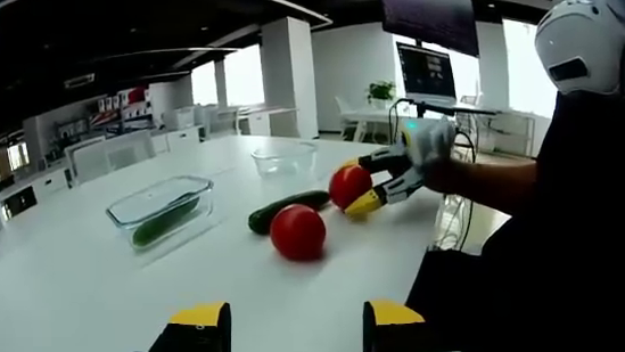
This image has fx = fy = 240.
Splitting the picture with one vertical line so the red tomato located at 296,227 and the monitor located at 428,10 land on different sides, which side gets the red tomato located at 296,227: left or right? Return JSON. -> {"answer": "left"}
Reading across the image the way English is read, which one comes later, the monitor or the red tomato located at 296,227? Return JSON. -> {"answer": "the monitor"}
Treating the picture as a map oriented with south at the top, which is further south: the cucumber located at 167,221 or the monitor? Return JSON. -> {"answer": "the monitor"}
